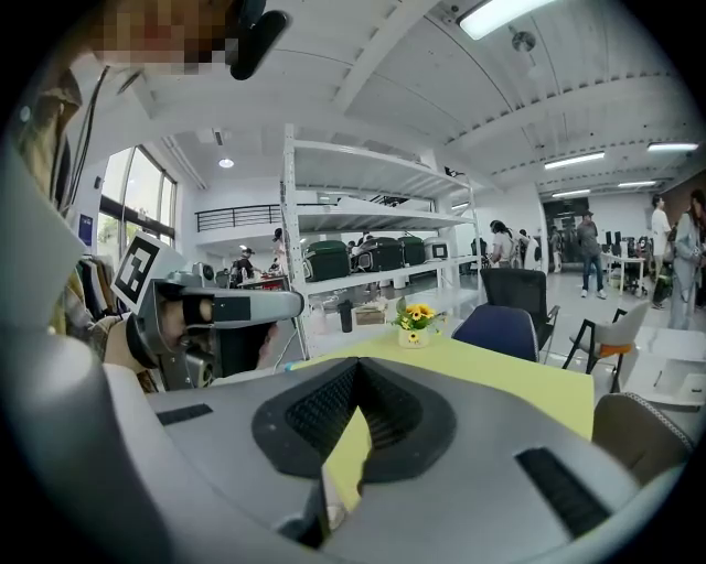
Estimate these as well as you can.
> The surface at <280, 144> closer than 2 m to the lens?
No.
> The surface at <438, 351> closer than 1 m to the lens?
Yes.
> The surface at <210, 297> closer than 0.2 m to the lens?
Yes.
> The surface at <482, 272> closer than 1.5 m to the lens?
Yes.
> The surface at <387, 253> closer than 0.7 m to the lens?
No.
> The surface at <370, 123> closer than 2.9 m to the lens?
Yes.
